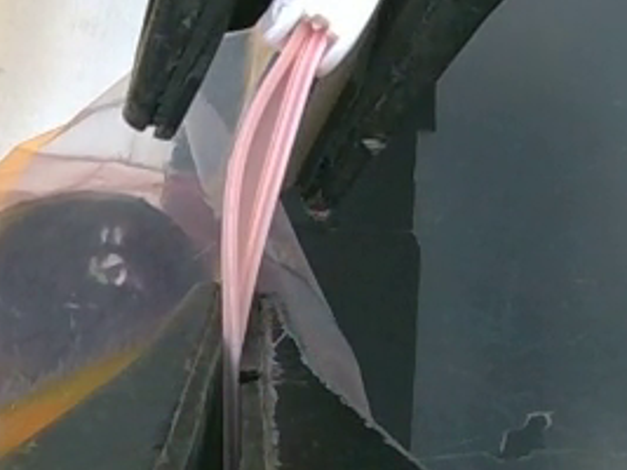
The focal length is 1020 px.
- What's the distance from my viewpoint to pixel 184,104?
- 14.3 cm
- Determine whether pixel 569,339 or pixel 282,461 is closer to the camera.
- pixel 282,461
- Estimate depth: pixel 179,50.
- 13.7 cm
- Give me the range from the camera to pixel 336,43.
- 12.7 cm
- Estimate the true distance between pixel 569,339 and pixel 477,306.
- 5.5 cm
